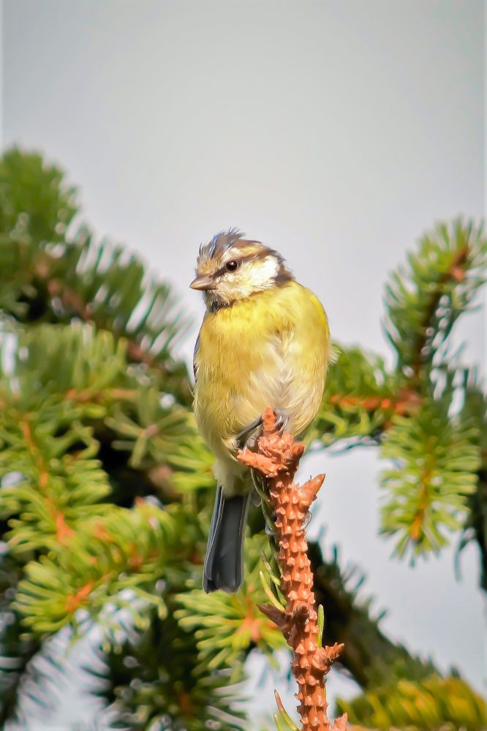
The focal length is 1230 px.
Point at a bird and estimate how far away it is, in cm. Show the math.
Location: (251, 374)
Endpoints: (227, 591), (262, 245)
Apparent size = sqrt((262 - 227)^2 + (591 - 245)^2) = 348 px
Actual size: about 10.7 cm
Distance from the camera = focal length * actual size / apparent size = 1230 * 10.7 / 348 = 37.8 cm
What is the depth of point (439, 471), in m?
0.34
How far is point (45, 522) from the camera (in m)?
0.33
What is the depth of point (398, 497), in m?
0.34
